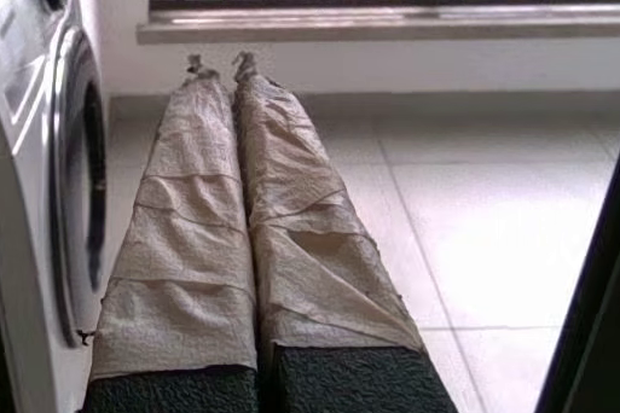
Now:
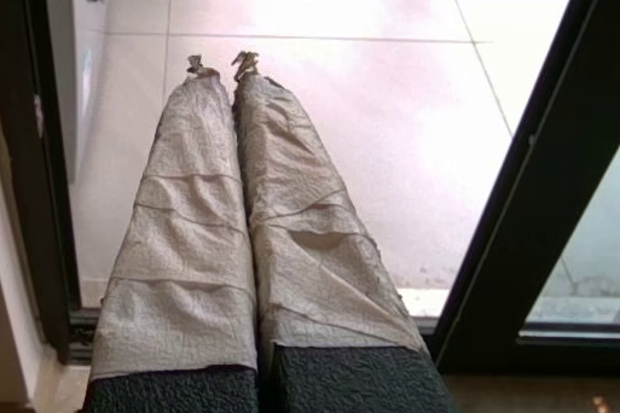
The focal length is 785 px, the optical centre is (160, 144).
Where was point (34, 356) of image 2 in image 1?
out of view
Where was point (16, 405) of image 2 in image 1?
out of view
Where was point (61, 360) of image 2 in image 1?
out of view
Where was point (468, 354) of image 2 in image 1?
out of view
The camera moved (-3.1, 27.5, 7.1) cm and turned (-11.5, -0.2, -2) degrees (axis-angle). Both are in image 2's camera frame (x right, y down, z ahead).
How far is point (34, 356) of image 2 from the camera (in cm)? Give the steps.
In image 1: out of view, so can't triangulate
Depth by eye ≈ 93.2 cm
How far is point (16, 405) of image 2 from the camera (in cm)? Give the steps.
In image 1: out of view, so can't triangulate
Depth by eye ≈ 91.8 cm
